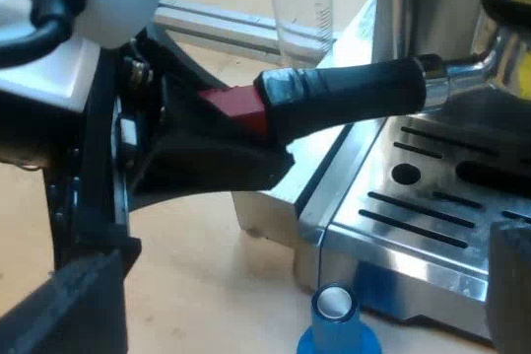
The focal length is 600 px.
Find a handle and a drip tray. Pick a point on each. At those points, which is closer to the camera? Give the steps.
Handle: at (306, 101), depth ≈ 25.0 cm
Drip tray: at (405, 239), depth ≈ 35.1 cm
Compare the depths: 25.0 < 35.1
Answer: handle
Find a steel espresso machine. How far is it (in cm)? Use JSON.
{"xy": [387, 206], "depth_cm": 36.9}
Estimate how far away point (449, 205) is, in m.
0.37
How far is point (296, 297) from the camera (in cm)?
39.5
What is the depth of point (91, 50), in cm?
20.6
